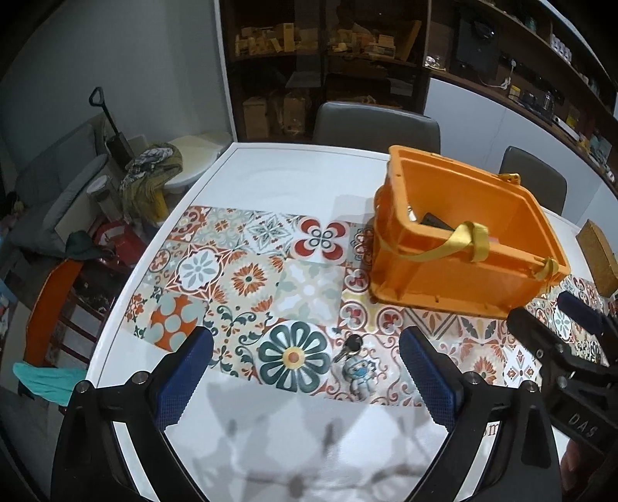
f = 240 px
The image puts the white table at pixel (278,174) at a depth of 518 millimeters.
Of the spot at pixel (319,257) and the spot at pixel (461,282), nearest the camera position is the spot at pixel (461,282).
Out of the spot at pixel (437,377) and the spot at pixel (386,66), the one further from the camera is the spot at pixel (386,66).
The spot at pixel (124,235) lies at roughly 1159 millimeters from the camera.
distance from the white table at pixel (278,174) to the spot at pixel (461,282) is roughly 435 millimeters
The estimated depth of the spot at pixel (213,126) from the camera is 1302 millimeters.
